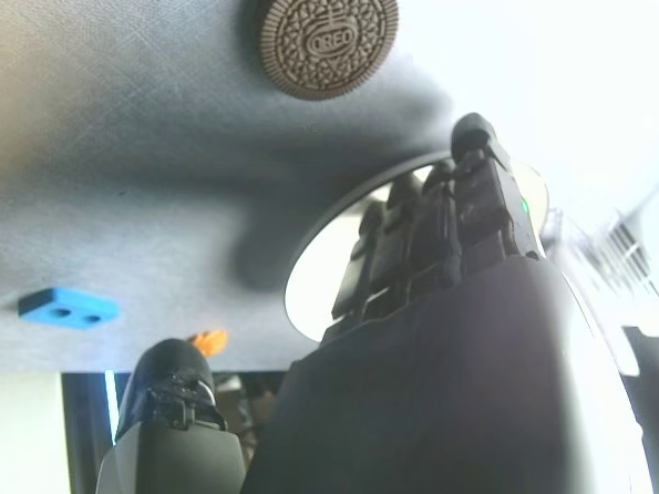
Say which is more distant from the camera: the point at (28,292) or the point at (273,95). Farther: the point at (28,292)
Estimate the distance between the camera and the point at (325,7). Around 106 mm.
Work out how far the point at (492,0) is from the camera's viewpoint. Around 133 mm.
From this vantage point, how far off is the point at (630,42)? 190 mm, roughly.
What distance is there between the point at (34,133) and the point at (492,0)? 161 mm
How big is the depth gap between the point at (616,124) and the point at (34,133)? The gap is 156 mm.
